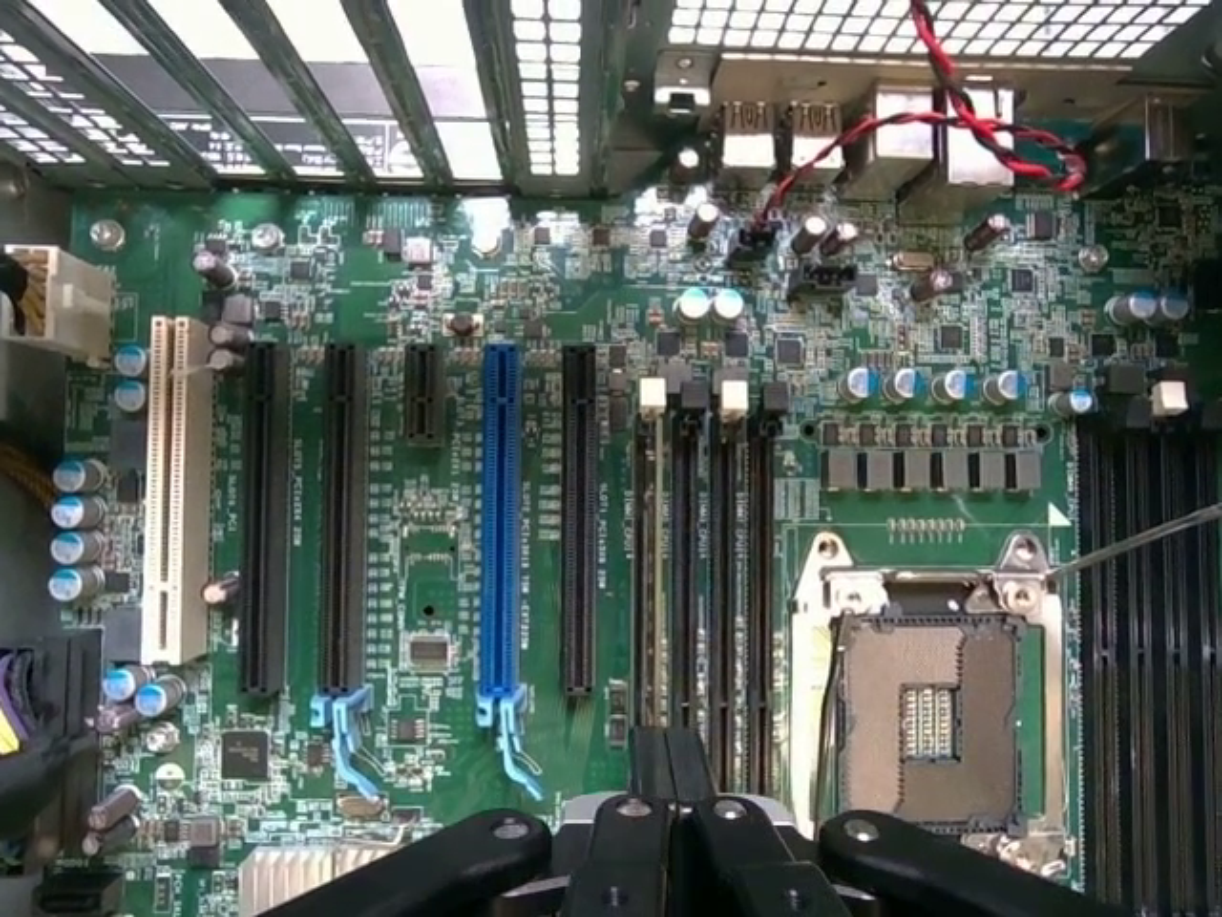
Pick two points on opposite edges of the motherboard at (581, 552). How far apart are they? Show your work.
Physical span ≈ 26.9 cm
Edge pixels: (75, 555), (1077, 551)
Span in pixels = √((1077 − 75)² + (555 − 551)²) = 1002 px
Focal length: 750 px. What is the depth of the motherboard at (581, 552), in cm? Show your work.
Depth = focal length × physical span ÷ span in pixels = 750 × 26.9 ÷ 1002 = 20.1 cm
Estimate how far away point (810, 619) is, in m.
0.20
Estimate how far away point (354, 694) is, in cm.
19.2
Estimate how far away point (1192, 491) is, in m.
0.21
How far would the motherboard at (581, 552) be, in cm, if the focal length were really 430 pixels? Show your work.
Depth = focal length × physical span ÷ span in pixels = 430 × 26.9 ÷ 1002 = 11.5 cm
